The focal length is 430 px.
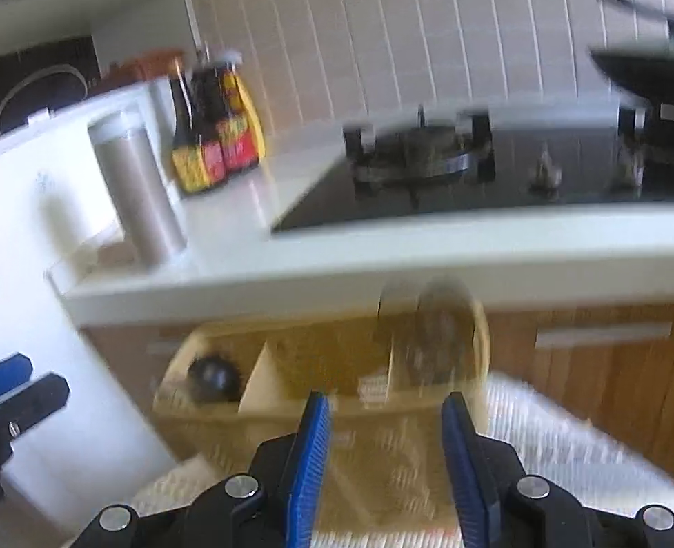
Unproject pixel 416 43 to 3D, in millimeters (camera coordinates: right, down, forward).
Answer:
(146, -469, 761)

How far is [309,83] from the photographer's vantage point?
865mm

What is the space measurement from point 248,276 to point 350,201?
171mm

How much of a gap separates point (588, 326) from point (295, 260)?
0.286 meters

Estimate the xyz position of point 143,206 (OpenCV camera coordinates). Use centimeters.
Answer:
(-22.5, -8.1, 45.5)

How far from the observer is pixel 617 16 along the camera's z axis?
1.943 ft

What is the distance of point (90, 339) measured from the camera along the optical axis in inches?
22.89

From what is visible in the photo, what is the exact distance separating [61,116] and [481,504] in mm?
722

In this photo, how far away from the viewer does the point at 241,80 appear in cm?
89.6

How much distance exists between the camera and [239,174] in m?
0.837

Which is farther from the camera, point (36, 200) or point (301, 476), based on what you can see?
point (36, 200)

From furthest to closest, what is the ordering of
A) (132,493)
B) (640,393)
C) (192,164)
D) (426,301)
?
1. (192,164)
2. (132,493)
3. (640,393)
4. (426,301)

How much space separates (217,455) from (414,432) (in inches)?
5.00

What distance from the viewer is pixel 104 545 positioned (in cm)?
5.8

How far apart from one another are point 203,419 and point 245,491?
14.7cm

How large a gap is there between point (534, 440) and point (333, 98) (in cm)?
79.6

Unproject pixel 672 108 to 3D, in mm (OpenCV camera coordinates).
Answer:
(491, -266, 454)

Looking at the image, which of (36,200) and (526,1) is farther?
(526,1)

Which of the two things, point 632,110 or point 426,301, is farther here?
point 632,110

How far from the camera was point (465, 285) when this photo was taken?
34.4cm

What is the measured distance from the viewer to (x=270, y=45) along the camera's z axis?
83.8 centimetres

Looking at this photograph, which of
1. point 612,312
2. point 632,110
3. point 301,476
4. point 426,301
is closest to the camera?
point 301,476

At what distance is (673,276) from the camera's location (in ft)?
0.913
